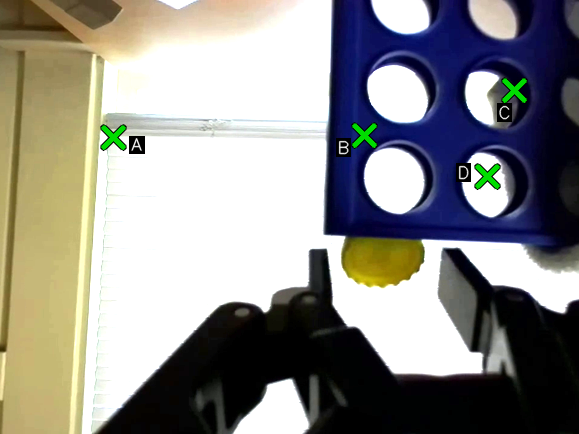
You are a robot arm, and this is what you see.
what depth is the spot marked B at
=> Approx. 154 millimeters
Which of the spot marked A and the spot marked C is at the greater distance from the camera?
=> The spot marked A
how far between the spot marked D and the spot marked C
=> Approx. 595 millimeters
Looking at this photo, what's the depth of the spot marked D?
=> Approx. 709 millimeters
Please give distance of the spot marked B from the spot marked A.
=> Approx. 683 millimeters
